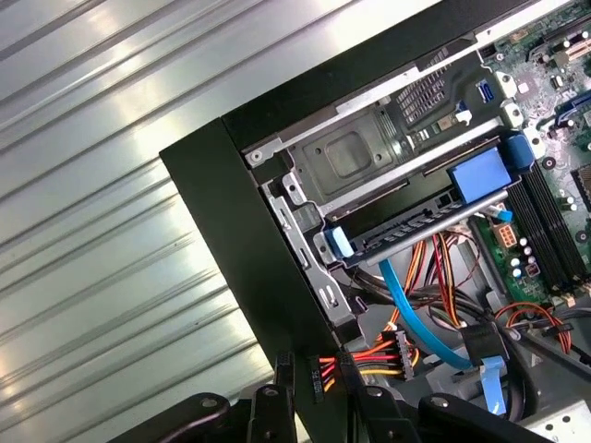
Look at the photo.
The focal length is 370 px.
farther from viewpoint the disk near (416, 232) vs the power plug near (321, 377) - the disk
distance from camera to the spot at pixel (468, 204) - 0.204m
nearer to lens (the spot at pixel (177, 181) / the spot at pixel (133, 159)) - the spot at pixel (177, 181)
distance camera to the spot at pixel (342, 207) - 0.202m
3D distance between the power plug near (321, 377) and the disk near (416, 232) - 0.094m
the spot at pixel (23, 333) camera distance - 0.365m
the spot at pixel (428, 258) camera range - 0.321m
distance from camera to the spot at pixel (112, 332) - 0.363m
